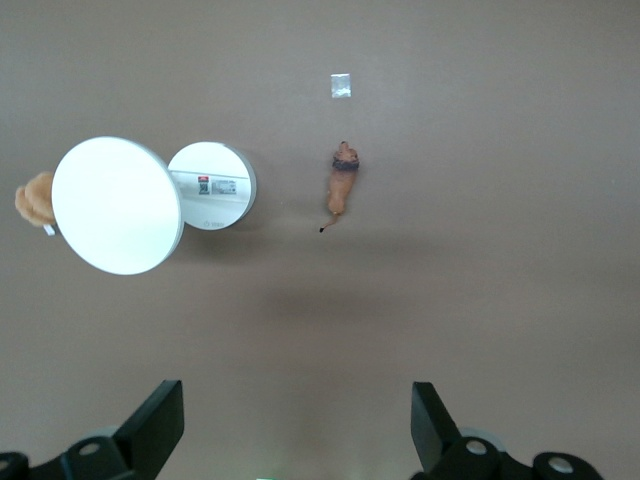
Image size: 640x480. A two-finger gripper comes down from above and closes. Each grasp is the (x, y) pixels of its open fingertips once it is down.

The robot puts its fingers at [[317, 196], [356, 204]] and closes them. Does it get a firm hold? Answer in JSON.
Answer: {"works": true}

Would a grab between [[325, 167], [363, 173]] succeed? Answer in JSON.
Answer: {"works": true}

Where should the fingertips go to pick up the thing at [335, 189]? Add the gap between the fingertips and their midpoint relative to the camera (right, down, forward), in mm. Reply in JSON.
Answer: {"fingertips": [[318, 173], [369, 179]], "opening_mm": 66, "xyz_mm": [27, -88, 500]}

